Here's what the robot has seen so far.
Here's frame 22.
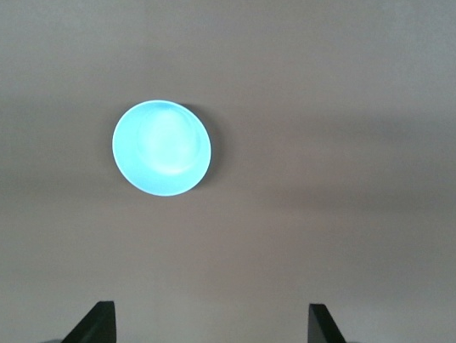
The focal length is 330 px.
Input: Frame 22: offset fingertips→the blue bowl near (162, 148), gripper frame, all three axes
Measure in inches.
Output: 3.4 inches to the left, then 3.3 inches up, then 11.5 inches forward
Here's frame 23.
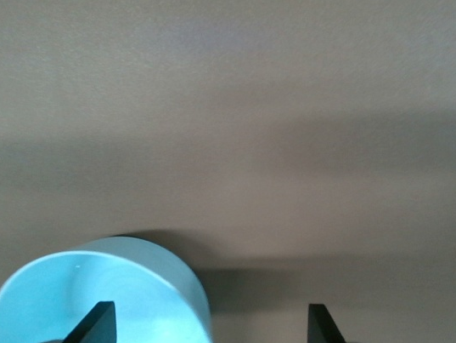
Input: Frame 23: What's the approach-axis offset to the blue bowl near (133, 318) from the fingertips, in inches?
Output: About 1.7 inches
